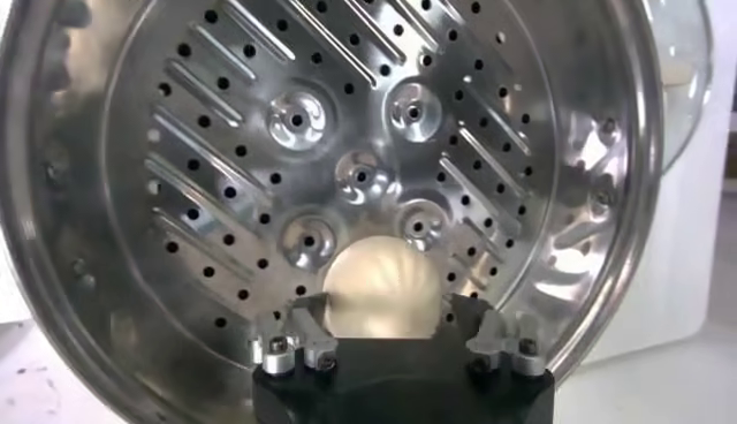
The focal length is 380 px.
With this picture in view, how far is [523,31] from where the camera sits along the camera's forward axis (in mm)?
238

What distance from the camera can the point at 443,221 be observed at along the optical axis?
0.832 ft

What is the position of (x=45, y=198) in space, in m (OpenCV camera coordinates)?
(-0.137, -0.006, 0.156)

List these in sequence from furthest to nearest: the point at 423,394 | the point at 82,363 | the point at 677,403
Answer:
the point at 677,403 → the point at 82,363 → the point at 423,394

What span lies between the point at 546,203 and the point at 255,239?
201 millimetres

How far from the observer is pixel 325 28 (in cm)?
21.0

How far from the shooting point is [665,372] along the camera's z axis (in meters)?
0.482

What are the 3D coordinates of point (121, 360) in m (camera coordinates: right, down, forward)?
(-0.118, 0.068, 0.175)

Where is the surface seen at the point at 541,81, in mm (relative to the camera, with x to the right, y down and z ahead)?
(112, -88, 249)

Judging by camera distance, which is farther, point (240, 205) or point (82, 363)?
point (240, 205)

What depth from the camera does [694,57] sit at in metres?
0.449

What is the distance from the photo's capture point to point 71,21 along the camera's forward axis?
0.146 metres

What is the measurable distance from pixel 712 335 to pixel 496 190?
532 mm

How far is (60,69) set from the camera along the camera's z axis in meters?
0.150

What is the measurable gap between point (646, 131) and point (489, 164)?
8.8cm

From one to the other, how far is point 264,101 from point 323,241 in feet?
0.290

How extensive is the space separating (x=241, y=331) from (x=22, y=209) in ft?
0.436

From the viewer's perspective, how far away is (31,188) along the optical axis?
14.1 centimetres

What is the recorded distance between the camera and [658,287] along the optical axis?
0.519m

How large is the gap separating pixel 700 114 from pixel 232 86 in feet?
1.842

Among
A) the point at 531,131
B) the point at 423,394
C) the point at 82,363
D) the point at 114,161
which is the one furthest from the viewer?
the point at 531,131

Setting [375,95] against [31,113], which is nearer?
[31,113]

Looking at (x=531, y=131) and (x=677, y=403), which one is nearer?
(x=531, y=131)
